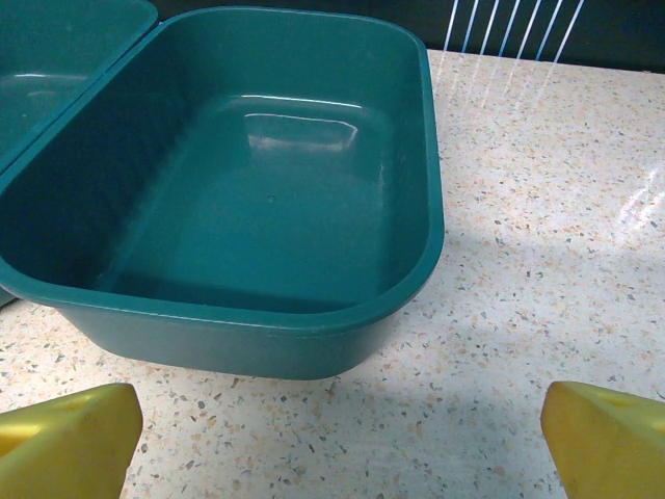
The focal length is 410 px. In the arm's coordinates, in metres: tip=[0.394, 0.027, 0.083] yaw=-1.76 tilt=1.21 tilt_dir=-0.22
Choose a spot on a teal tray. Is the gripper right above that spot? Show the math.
Teal tray: pixel (232, 213)
Spot straight below the gripper: (326, 486)
Gap right in the picture ≈ -0.055 m
Gap up in the picture ≈ 0.137 m
Picture right, in the arm's axes = (cos(yaw), sin(yaw)) = (cos(-1.76), sin(-1.76)) = (-0.188, -0.982)
Picture up, in the arm's axes = (-sin(yaw), cos(yaw)) = (0.982, -0.188)
Move = gap right × picture right + gap up × picture up = -0.055 × (-0.188, -0.982) + 0.137 × (0.982, -0.188) = (0.145, 0.028) m
Goal = tip + move = (0.394, 0.027) + (0.145, 0.028) = (0.539, 0.055) m
Distance to move = √(0.145² + 0.028²) = 0.148 m
Lined up (within 0.02 m)? 0.148 ≥ 0.02, so no
